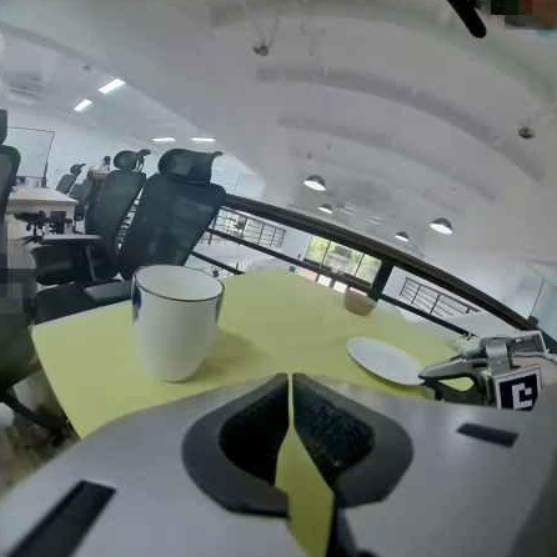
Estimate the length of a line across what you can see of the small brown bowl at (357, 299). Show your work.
Actual size ≈ 9.6 cm
Opposite edges: (344, 296), (372, 310)
Size in the image = √((372 − 344)² + (310 − 296)²) = 31 px
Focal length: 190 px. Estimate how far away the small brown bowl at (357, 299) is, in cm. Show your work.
Depth = focal length × actual size ÷ size in the image = 190 × 9.6 ÷ 31 = 58.8 cm
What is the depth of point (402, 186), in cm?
412.0
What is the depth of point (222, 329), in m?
0.26
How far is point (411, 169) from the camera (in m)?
3.42
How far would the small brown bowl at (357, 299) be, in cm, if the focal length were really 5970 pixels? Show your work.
Depth = focal length × actual size ÷ size in the image = 5970 × 9.6 ÷ 31 = 1848.8 cm
